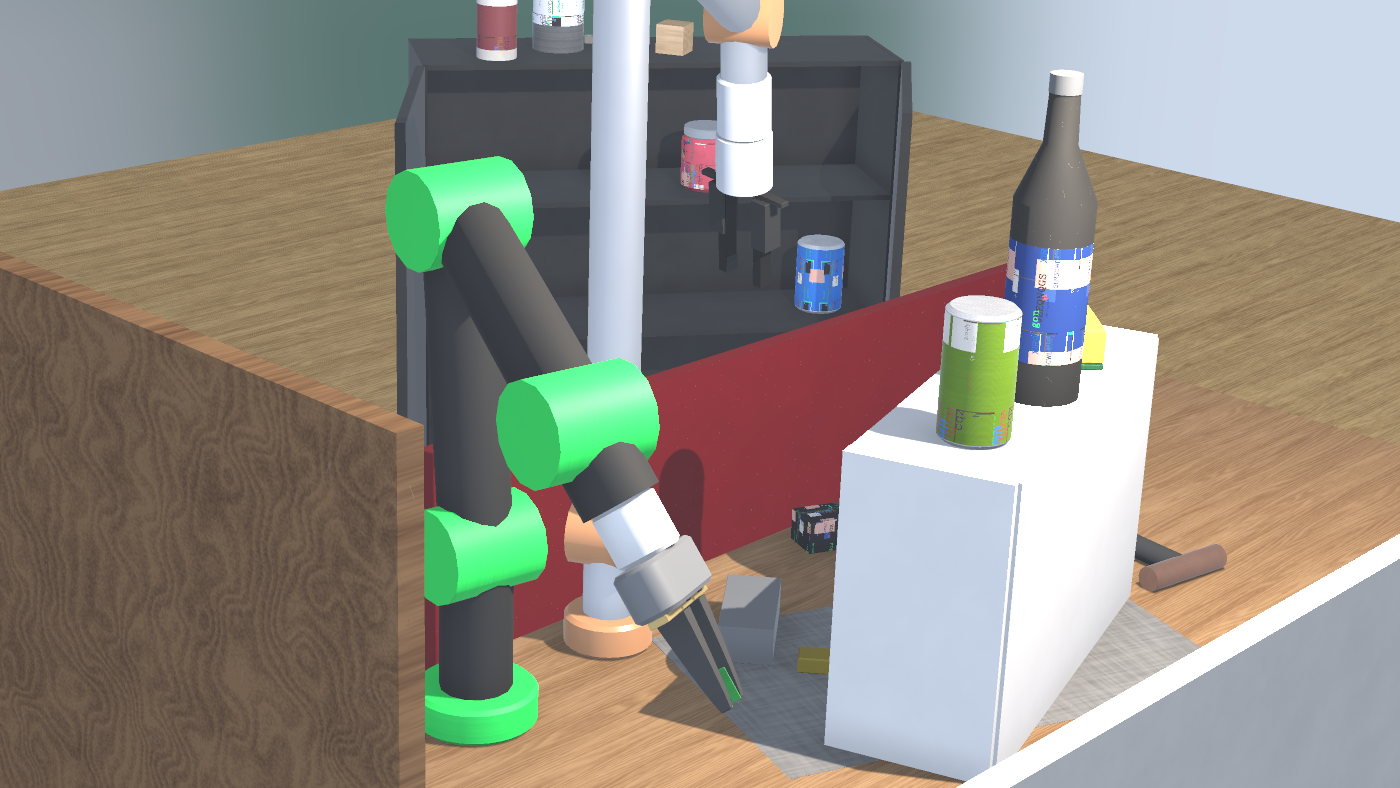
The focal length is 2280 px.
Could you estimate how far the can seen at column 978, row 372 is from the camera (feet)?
approx. 6.4 ft

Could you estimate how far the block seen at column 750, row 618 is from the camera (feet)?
approx. 7.3 ft

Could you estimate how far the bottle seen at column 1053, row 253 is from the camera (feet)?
approx. 6.7 ft

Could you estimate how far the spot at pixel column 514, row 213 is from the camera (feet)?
approx. 6.3 ft

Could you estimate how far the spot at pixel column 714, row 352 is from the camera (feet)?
approx. 12.2 ft

